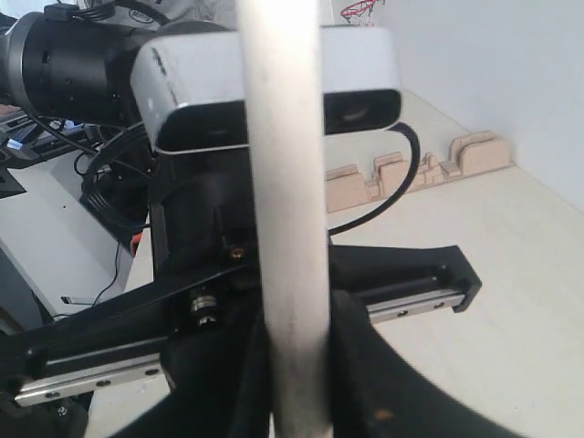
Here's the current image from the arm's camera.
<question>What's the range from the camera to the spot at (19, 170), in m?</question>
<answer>1.127 meters</answer>
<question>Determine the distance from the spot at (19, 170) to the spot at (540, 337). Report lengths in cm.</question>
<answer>116.0 centimeters</answer>
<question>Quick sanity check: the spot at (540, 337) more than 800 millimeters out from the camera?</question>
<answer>no</answer>
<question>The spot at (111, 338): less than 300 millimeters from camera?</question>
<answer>yes</answer>
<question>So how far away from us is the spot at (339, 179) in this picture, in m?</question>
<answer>0.769 meters</answer>
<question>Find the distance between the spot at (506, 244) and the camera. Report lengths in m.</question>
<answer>0.621 meters</answer>
